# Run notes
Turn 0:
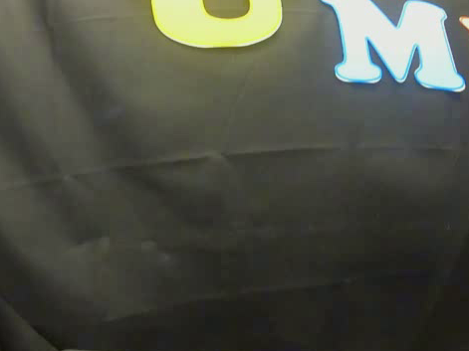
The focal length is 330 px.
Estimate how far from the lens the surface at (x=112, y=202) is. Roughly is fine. 65 centimetres
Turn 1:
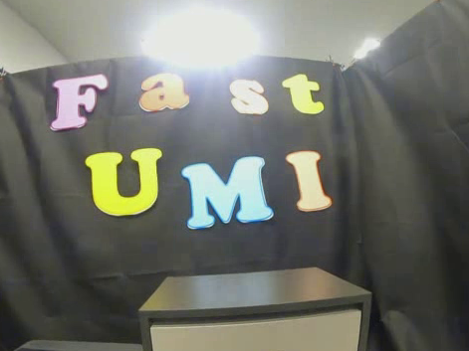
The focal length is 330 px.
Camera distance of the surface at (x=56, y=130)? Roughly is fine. 127 centimetres
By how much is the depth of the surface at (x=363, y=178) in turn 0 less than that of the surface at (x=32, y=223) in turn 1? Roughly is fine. 36 centimetres
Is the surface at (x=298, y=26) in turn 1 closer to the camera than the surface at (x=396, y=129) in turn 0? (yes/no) no
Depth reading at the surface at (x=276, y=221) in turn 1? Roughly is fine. 133 centimetres
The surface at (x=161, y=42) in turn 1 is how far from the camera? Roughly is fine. 295 centimetres
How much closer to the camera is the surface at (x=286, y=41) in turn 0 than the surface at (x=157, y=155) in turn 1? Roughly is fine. 69 centimetres
